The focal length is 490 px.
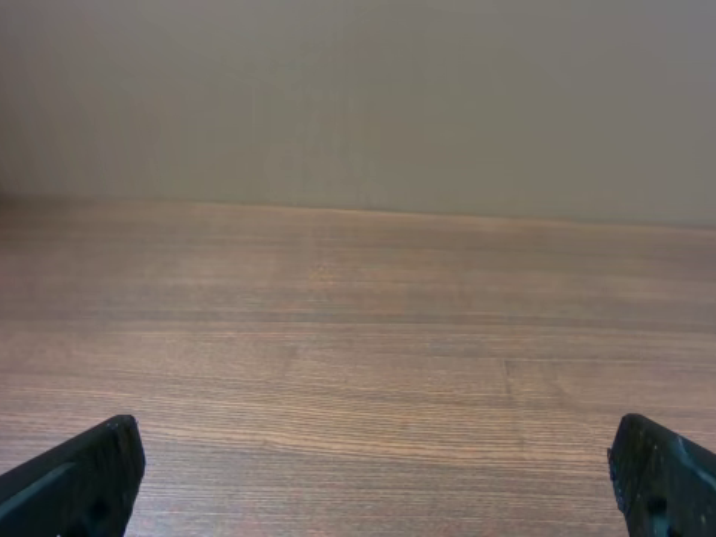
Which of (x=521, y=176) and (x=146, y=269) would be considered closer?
(x=146, y=269)

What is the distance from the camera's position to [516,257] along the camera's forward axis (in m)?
0.527

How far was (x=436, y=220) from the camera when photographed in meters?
0.616

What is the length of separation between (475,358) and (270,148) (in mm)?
384

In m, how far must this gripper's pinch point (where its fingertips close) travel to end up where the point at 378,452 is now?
0.222

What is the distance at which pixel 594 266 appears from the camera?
0.511m

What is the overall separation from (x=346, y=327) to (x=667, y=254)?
391 millimetres

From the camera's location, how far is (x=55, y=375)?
1.196ft

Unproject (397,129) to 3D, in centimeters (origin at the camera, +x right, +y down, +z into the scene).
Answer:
(4.9, -17.0, 58.8)

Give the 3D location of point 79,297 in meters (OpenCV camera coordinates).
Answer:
(-0.257, 0.027, 0.458)

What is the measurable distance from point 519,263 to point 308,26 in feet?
1.156

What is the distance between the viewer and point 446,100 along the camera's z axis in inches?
22.26

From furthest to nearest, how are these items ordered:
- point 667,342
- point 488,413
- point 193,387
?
point 667,342 → point 193,387 → point 488,413

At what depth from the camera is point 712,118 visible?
0.543 metres

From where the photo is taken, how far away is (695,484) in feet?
0.226

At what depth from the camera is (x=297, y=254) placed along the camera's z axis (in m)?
0.532

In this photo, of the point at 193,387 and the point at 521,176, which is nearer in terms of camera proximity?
the point at 193,387

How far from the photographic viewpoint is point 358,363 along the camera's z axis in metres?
0.375

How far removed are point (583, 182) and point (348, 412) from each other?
1.464 feet

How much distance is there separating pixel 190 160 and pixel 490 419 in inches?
19.71

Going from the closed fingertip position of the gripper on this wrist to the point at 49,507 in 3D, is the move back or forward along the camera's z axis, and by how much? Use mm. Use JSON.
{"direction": "back", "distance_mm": 24}

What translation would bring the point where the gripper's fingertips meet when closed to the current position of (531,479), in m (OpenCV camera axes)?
(0.100, 0.092, 0.188)

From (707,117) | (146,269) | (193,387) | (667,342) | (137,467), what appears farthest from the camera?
(707,117)

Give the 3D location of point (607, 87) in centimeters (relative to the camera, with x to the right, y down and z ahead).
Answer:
(28.7, -20.8, 53.9)

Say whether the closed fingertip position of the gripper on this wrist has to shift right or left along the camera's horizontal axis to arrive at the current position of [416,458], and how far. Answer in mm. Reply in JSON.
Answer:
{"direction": "right", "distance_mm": 33}

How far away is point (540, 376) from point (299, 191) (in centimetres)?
39.8

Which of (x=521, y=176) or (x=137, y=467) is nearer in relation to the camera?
(x=137, y=467)
